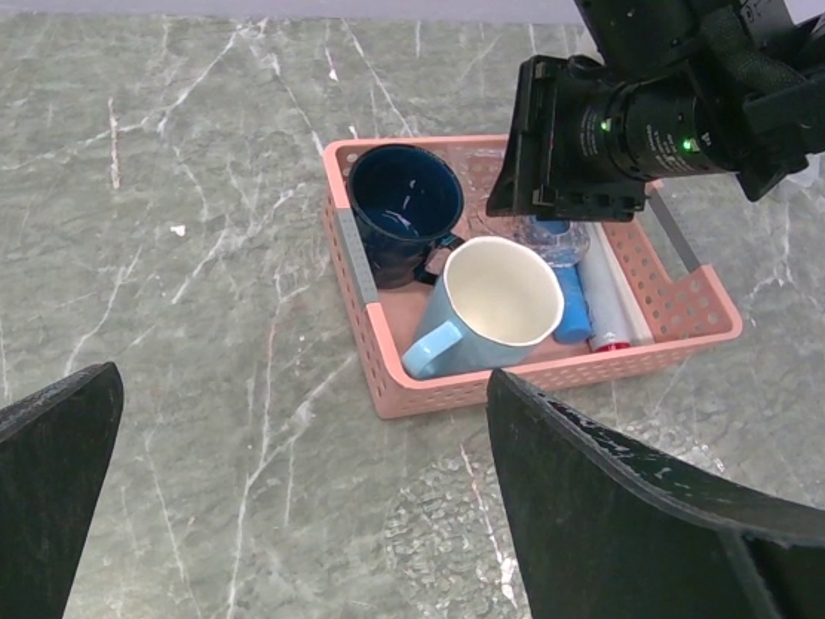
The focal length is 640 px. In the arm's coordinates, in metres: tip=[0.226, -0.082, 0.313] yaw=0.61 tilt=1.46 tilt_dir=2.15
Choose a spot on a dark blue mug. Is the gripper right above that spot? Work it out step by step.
Dark blue mug: pixel (405, 195)
Going straight down, the gripper lands at: (211, 587)
Offset right in the picture ≈ 0.122 m
Offset up in the picture ≈ 0.292 m
Picture right, in the arm's axes = (cos(yaw), sin(yaw)) = (cos(0.61), sin(0.61)) = (0.820, 0.573)
Picture up, in the arm's axes = (-sin(yaw), cos(yaw)) = (-0.573, 0.820)
Move = offset right * picture right + offset up * picture up = 0.122 * (0.820, 0.573) + 0.292 * (-0.573, 0.820) = (-0.067, 0.309) m
Target = tip + move = (0.226, -0.082) + (-0.067, 0.309) = (0.159, 0.227) m
Length of the move = sqrt((-0.067)^2 + 0.309^2) = 0.316 m
Lined up (within 0.02 m)? 0.316 >= 0.02, so no
